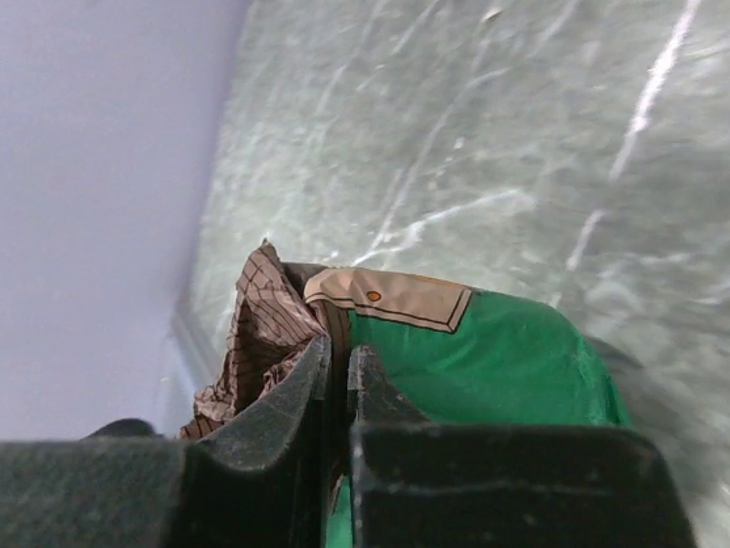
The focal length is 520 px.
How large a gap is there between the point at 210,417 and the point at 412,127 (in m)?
0.234

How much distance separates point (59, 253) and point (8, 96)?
183 millimetres

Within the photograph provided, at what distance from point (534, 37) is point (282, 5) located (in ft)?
1.090

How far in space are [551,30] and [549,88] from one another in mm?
30

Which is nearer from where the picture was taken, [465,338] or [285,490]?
[285,490]

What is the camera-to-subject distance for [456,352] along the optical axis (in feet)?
0.518

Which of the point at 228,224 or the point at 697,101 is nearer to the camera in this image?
the point at 697,101

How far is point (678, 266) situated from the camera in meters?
0.204

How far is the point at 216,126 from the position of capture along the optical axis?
64.8 cm

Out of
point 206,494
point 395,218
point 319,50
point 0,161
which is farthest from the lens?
point 0,161

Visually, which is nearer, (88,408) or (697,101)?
(697,101)

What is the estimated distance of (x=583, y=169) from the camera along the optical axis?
0.240m

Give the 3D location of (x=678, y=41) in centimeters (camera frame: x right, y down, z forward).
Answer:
(12.8, -9.5, 21.0)

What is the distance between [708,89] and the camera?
20.0cm

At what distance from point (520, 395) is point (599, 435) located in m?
0.133

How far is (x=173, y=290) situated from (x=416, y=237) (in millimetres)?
490

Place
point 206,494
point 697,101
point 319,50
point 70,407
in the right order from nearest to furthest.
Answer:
point 206,494, point 697,101, point 319,50, point 70,407

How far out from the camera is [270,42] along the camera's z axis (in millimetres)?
531

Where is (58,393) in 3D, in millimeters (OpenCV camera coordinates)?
(-420, 164, 697)

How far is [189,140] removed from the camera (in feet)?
2.103

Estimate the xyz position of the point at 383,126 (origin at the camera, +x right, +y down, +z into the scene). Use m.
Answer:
(0.013, -0.104, 0.368)

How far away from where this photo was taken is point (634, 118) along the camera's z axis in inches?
8.75

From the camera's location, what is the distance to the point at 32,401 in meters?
0.684
